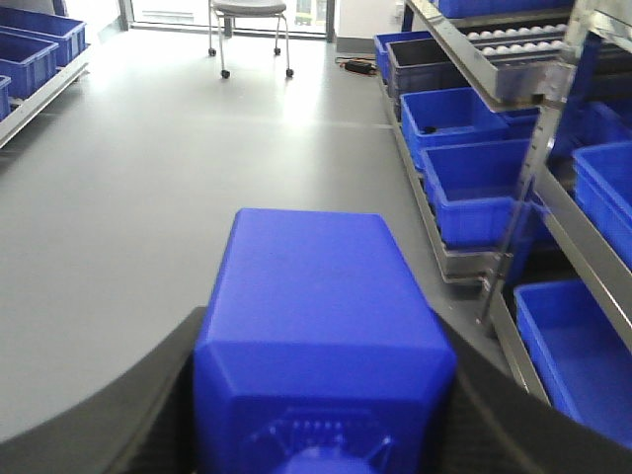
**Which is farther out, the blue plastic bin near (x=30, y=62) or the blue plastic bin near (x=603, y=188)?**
blue plastic bin near (x=30, y=62)

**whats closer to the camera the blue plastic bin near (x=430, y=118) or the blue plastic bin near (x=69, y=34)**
blue plastic bin near (x=430, y=118)

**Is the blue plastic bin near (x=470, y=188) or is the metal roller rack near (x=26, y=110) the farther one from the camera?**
metal roller rack

